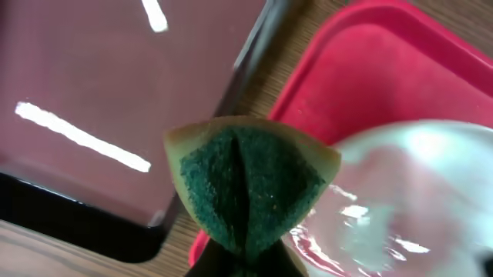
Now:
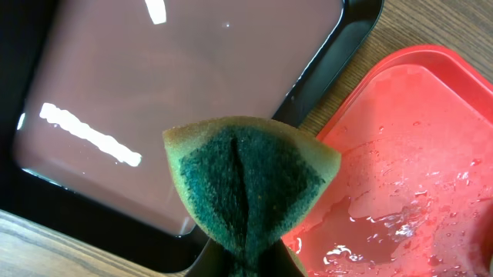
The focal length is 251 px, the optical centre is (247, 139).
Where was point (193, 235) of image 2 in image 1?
[164, 224]
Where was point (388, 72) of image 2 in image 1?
[342, 35]
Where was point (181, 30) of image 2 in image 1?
[120, 12]
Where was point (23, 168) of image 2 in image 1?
out of view
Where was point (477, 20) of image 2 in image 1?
out of view
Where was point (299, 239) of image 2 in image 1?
hidden
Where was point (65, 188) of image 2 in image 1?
[33, 185]
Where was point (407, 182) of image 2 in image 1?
hidden
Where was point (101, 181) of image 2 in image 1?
[66, 175]
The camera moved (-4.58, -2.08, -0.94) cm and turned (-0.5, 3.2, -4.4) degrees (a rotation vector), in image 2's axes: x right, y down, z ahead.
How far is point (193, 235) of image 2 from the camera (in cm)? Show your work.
Same point in image 1: (164, 224)
Lens distortion: small
Corrected for the turn = (164, 224) rotated by (0.5, -3.2, 4.4) degrees = (142, 216)
Parallax in x = 142 − 193 = -51 px
Pixels from centre = 142 − 247 = -105 px
Depth = (focal length × move right − pixels from centre × move ahead) / parallax = (251 × (-4.58) − (-105) × (-0.94)) / (-51) = (-1149.58 − 98.7) / (-51) = -1248.28 / (-51) = 24.5 cm
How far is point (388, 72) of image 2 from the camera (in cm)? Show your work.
Same point in image 1: (342, 35)
Lens distortion: small
Corrected for the turn = (342, 35) rotated by (0.5, -3.2, 4.4) degrees = (334, 41)
Parallax in x = 334 − 388 = -54 px
Pixels from centre = 334 − 247 = 87 px
Depth = (focal length × move right − pixels from centre × move ahead) / parallax = (251 × (-4.58) − 87 × (-0.94)) / (-54) = (-1149.58 − (-81.78)) / (-54) = -1067.8 / (-54) = 19.8 cm
